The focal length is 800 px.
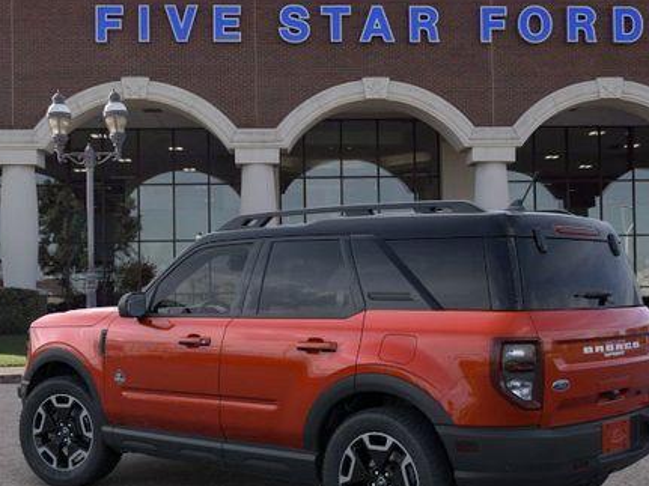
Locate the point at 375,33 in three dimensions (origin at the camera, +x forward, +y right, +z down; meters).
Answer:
(22.94, 1.45, -5.90)

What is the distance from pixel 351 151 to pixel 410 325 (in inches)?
946

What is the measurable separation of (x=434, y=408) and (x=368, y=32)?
1986 centimetres

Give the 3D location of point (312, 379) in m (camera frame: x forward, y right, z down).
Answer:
(4.82, -0.07, 0.83)

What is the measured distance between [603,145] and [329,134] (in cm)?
991

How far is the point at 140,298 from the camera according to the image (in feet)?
19.2

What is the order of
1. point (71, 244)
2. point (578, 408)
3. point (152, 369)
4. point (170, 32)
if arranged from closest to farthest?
point (578, 408)
point (152, 369)
point (170, 32)
point (71, 244)

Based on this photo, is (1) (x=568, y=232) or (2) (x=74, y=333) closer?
(1) (x=568, y=232)

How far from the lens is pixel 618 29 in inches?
905

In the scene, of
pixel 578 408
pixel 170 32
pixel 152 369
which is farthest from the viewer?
pixel 170 32

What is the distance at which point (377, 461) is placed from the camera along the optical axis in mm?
4574

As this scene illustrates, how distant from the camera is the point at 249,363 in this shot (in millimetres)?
5134

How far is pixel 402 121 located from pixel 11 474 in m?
22.5

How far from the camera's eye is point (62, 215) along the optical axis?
28.0 m

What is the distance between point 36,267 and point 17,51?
598 cm

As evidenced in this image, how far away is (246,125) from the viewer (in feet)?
74.8

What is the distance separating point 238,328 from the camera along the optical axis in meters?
5.28

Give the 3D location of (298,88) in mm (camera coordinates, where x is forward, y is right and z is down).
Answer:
(22923, -711, -4359)

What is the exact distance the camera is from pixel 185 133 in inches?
1127

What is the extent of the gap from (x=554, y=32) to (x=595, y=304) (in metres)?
20.1

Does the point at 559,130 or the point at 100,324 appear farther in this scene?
the point at 559,130

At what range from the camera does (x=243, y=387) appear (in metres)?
5.16
